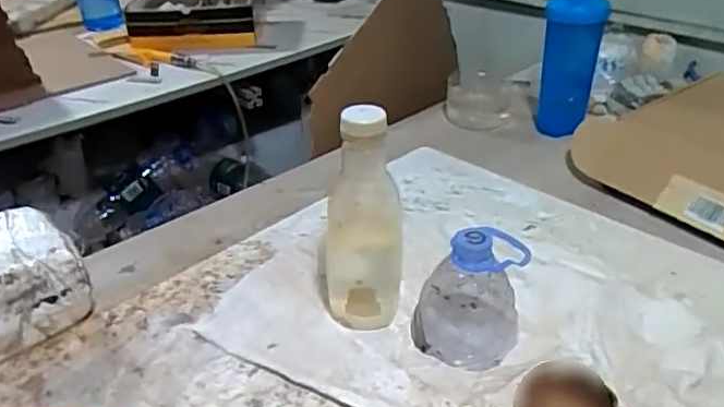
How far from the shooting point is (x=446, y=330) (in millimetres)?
642

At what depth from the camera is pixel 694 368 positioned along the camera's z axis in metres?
0.567

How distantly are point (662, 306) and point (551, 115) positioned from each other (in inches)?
17.23

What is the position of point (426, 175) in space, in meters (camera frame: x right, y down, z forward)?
(0.092, -0.039, 0.907)

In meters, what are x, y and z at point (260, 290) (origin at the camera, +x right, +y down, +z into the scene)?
(-0.115, 0.099, 0.707)

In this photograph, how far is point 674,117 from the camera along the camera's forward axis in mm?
848

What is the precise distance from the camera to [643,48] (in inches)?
45.87

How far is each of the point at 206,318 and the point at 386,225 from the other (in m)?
0.224

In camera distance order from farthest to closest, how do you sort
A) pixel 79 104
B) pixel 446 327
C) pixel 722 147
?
pixel 79 104 > pixel 722 147 > pixel 446 327

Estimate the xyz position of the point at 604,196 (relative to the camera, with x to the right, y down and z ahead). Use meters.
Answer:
(0.323, -0.008, 0.856)

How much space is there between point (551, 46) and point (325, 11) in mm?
918

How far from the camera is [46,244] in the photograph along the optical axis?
63.3 cm

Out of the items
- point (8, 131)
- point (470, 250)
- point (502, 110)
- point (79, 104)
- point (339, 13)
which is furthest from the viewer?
point (339, 13)

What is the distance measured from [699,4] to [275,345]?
1.171 meters

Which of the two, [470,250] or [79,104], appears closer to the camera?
[470,250]

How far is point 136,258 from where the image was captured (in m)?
0.785

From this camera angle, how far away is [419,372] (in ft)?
1.966

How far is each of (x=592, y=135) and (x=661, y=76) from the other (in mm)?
350

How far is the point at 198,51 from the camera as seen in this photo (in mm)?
1546

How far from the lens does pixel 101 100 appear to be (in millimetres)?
1369

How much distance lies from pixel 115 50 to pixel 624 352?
1502 mm

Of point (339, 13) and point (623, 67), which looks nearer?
point (623, 67)

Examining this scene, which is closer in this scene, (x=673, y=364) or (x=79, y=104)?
(x=673, y=364)
